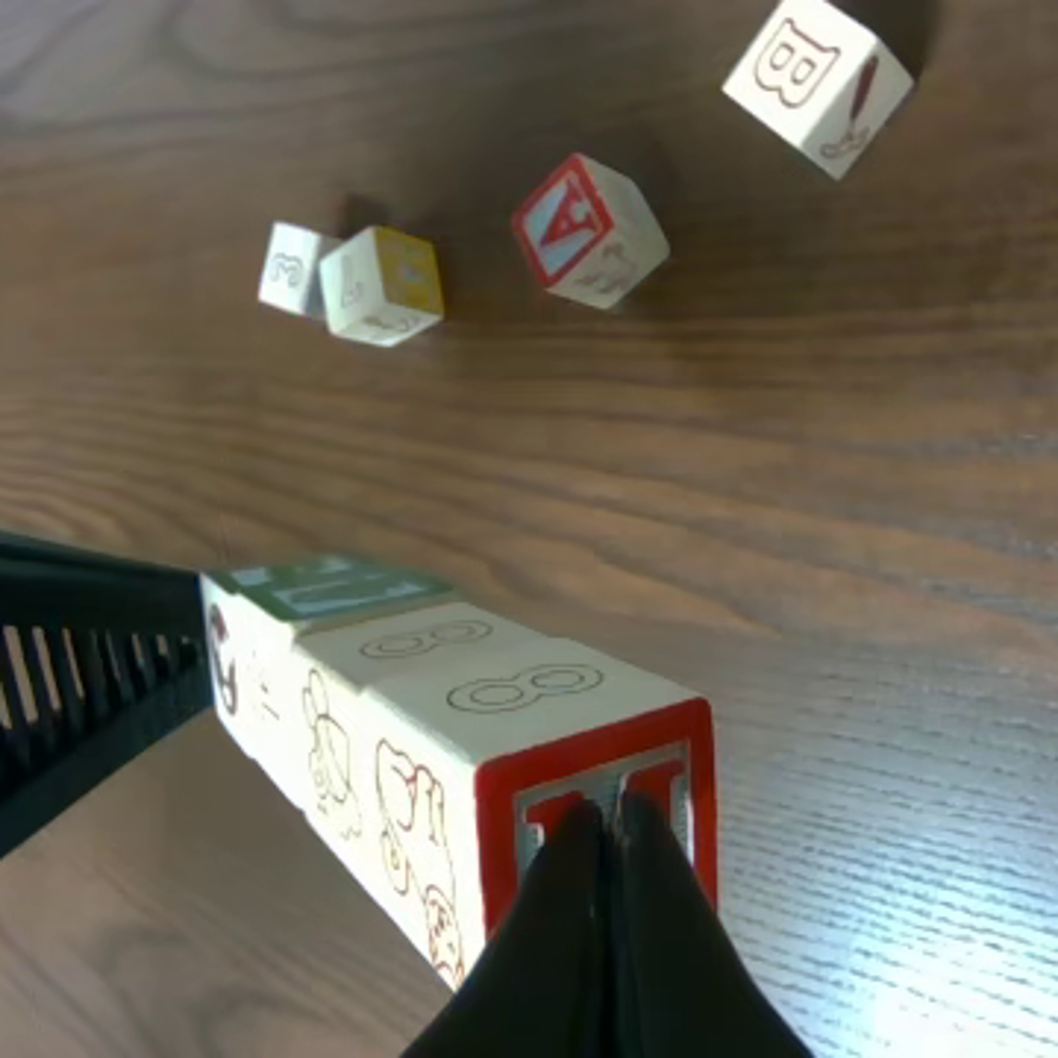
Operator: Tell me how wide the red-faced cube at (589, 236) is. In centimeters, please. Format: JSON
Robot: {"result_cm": 4.0}
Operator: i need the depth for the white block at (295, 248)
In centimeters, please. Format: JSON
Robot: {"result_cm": 35.2}
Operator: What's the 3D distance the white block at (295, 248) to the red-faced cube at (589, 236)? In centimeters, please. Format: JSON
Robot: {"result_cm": 13.7}
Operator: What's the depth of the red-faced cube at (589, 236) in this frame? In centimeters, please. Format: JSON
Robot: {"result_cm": 27.1}
